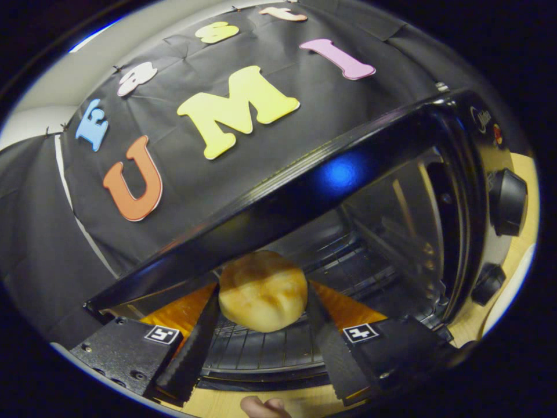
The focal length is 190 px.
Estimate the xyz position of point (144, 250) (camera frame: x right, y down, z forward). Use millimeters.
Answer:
(-525, 186, 573)

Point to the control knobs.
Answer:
[506,202]

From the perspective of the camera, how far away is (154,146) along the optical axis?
51.6cm

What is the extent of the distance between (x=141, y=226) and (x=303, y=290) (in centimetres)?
68.7

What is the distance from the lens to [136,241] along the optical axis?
22.30 inches

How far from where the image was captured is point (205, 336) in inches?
3.12

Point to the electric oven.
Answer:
[410, 191]

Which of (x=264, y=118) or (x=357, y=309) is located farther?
(x=264, y=118)

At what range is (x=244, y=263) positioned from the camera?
13.8cm

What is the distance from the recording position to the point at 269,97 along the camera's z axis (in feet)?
1.586

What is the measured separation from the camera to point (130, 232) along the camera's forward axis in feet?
1.839

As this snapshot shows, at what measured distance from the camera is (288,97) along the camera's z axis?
1.568ft

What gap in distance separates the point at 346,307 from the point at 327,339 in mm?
32

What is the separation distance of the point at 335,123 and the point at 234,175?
35.1 cm

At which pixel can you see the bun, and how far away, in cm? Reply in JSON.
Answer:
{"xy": [263, 290], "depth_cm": 11.6}

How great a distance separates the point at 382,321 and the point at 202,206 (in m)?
0.564

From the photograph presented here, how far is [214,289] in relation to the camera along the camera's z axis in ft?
0.427

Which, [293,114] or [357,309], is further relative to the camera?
[293,114]

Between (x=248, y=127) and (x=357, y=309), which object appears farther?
(x=248, y=127)

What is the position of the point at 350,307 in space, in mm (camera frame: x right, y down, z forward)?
(49, 72, 97)

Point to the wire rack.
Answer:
[259,348]
